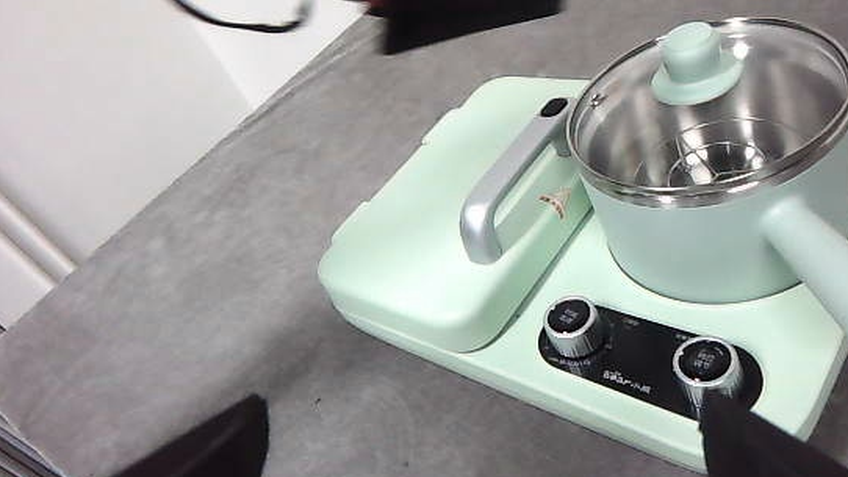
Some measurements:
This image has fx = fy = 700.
Compared with the spot now at the image centre, does the lid @ [718, 108] slip out of the picture later or earlier when the camera turns right? later
Is the lid @ [718, 108]'s pixel x-coordinate greater than half the image width? yes
